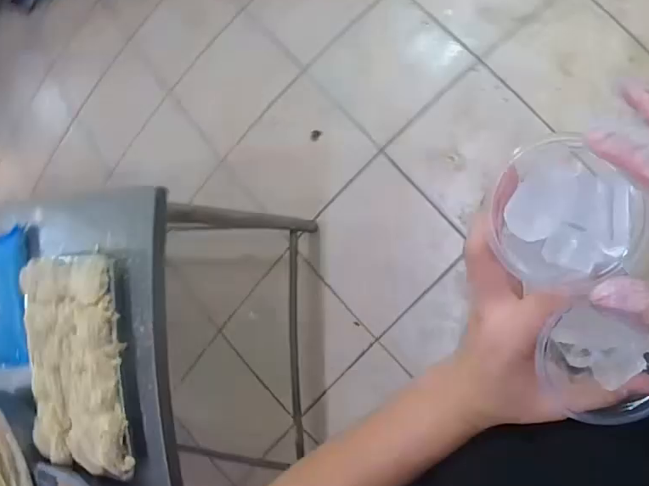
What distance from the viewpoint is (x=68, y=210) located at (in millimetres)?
2194

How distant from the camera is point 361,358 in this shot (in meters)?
1.619

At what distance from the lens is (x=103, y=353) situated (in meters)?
0.840

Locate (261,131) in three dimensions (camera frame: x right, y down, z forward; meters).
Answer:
(-0.231, -0.376, 1.763)

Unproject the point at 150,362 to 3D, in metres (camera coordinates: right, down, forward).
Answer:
(-0.320, 0.193, 0.878)

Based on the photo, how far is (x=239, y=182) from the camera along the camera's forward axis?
1780 millimetres

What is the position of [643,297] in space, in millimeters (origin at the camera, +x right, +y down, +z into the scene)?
(156, 25, 222)

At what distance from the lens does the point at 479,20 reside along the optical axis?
4.831ft

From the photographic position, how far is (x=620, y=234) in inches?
9.79

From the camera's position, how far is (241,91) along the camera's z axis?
1.784 meters

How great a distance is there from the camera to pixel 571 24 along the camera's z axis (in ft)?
4.481

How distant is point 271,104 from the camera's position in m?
1.743
